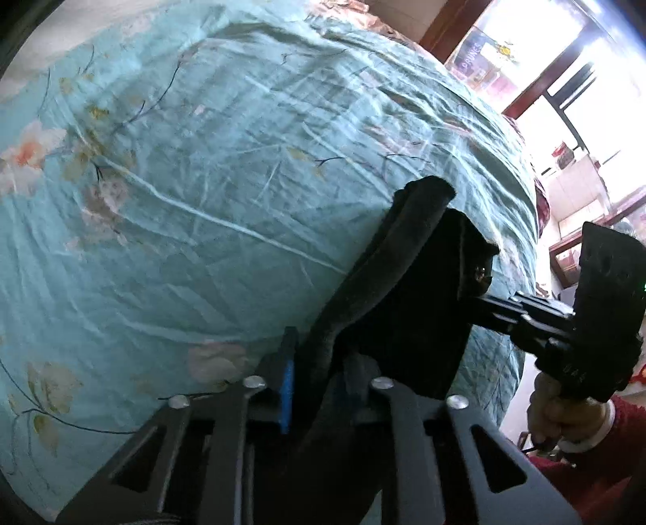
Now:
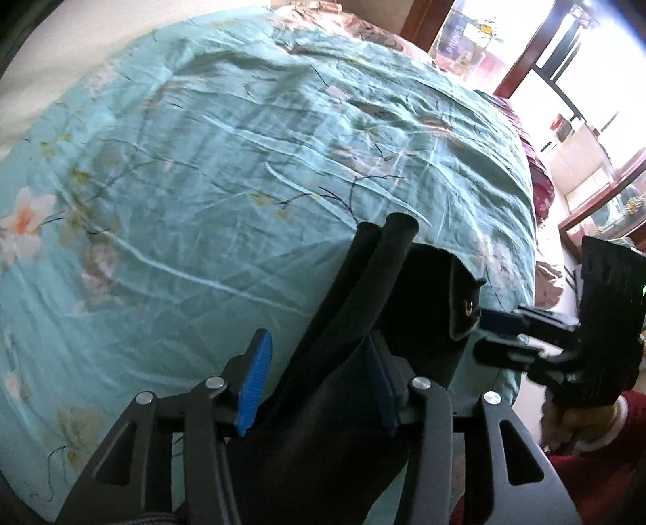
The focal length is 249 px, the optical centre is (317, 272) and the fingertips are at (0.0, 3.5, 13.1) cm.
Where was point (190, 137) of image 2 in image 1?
[225, 89]
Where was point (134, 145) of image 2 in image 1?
[163, 88]
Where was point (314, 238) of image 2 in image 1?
[349, 198]
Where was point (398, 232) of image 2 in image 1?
[436, 195]
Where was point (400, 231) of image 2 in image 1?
[437, 195]
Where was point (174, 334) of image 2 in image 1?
[185, 279]
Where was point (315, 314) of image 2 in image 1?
[350, 272]
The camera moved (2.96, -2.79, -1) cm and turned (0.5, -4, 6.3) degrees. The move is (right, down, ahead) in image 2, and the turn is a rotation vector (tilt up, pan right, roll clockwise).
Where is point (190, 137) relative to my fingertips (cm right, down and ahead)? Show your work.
Match in image 1: (225, 89)
Lens distortion: significant, but it mostly cancels in the depth
Corrected for the turn = (225, 89) rotated by (-0.5, 4, -6.3) degrees = (226, 107)
Disparity in x = 226 - 190 = 36 px
Pixels from centre = 226 - 317 = -91 px
Depth = (focal length × move right - pixels from centre × move ahead) / disparity = (249 × 2.96 - (-91) × (-1)) / 36 = (737.04 - 91) / 36 = 646.04 / 36 = 17.9 cm
Right of the camera ≈ -11.5 cm
Down from the camera ≈ -12.1 cm
Offset = (right, down, depth) - fingertips = (-11.5, -12.1, 17.9) - (0.0, 3.5, 13.1) = (-11.5, -15.6, 4.8) cm
Between the fingers? no
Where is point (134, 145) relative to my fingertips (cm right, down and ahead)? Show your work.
Match in image 1: (163, 88)
Lens distortion: significant, but it mostly cancels in the depth
Corrected for the turn = (163, 88) rotated by (-0.5, 4, -6.3) degrees = (169, 115)
Disparity in x = 169 - 134 = 35 px
Pixels from centre = 169 - 317 = -148 px
Depth = (focal length × move right - pixels from centre × move ahead) / disparity = (249 × 2.96 - (-148) × (-1)) / 35 = (737.04 - 148) / 35 = 589.04 / 35 = 16.8 cm
Right of the camera ≈ -17.7 cm
Down from the camera ≈ -12.2 cm
Offset = (right, down, depth) - fingertips = (-17.7, -12.2, 16.8) - (0.0, 3.5, 13.1) = (-17.7, -15.7, 3.7) cm
Between the fingers? no
